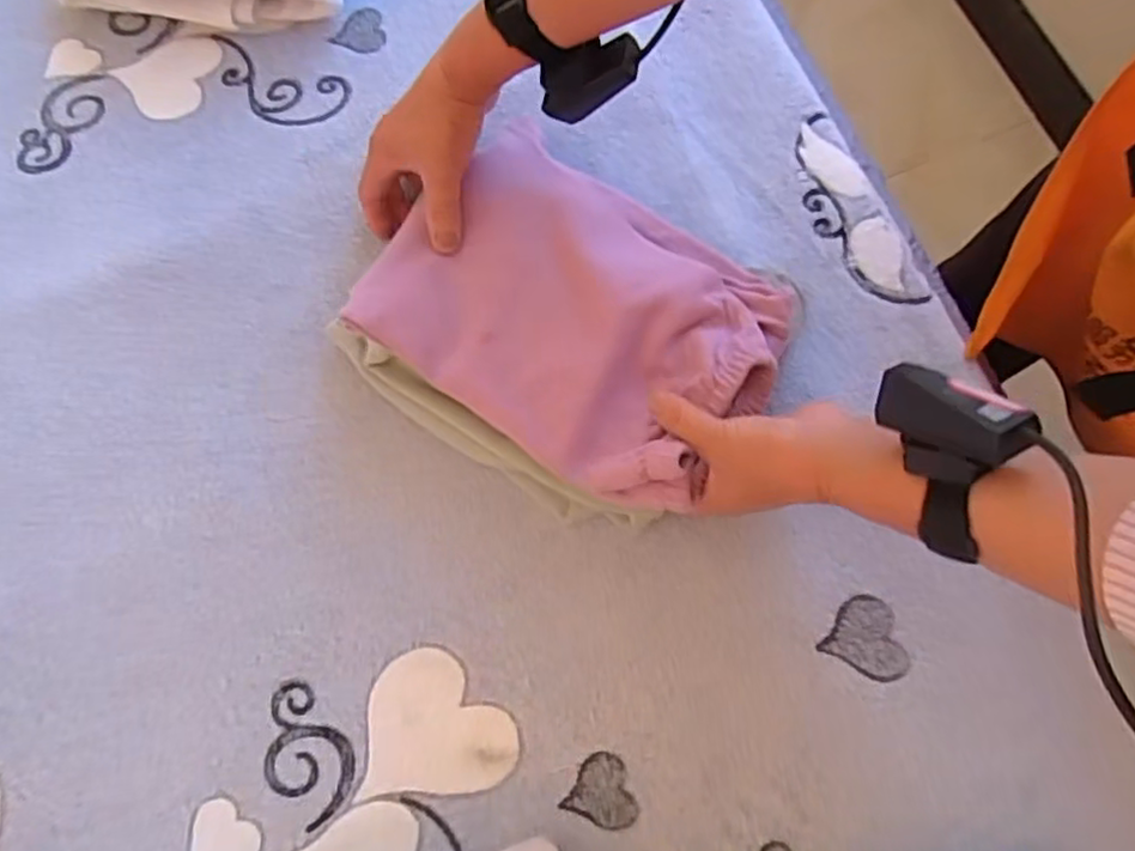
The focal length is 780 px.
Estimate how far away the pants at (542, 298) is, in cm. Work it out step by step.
Edge pixels: (414, 209), (755, 414)
Actual size ≈ 27.1 cm
Apparent size = √((755 - 414)² + (414 - 209)²) = 398 px
Distance from the camera = focal length · actual size / apparent size = 780 · 27.1 / 398 = 53.1 cm
